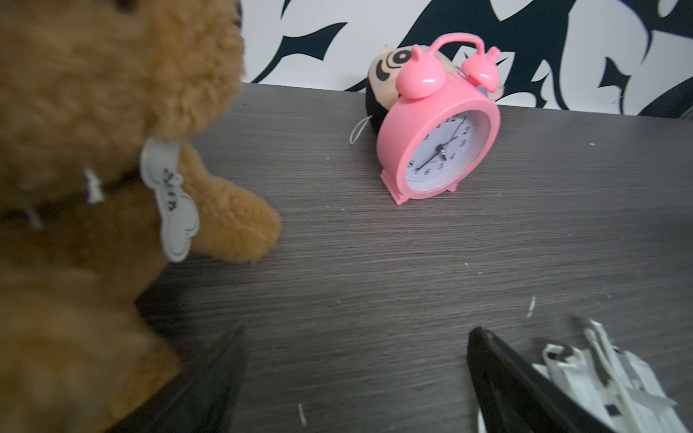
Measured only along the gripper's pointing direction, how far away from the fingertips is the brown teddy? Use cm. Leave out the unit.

1.0

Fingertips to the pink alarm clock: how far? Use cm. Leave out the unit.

15.6

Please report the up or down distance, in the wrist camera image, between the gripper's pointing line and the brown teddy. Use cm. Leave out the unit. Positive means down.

-8.9

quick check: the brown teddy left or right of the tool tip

left

